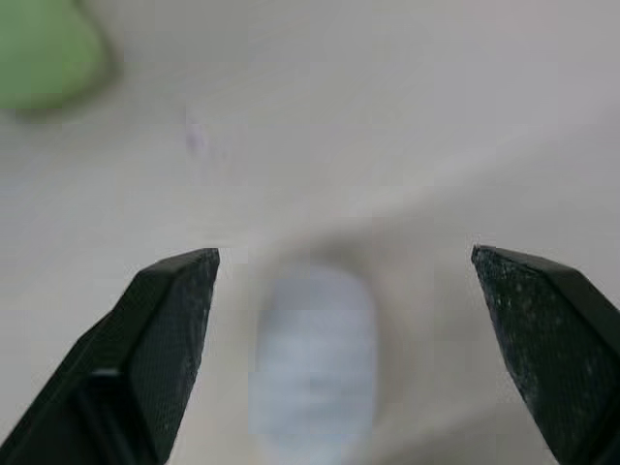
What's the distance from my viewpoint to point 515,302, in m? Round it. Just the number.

0.08

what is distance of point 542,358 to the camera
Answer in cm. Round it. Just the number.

7

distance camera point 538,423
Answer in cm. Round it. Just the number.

7

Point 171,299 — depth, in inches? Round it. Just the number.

3

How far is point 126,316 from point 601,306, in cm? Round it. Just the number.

8

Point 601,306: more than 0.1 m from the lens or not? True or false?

False.

